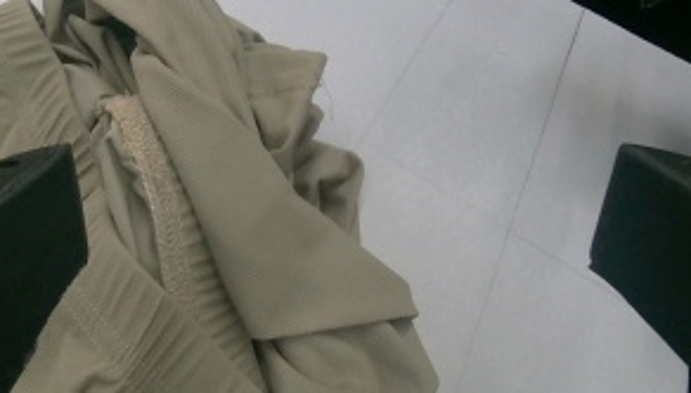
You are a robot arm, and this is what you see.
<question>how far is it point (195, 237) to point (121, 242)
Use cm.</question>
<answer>2.1 centimetres</answer>
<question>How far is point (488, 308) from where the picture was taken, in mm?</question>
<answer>247 millimetres</answer>
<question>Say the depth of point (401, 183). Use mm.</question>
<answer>271 millimetres</answer>
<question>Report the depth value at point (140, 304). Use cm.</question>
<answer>14.0 centimetres</answer>
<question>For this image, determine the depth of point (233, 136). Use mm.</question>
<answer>156 millimetres</answer>
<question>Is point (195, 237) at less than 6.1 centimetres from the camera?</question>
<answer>No</answer>
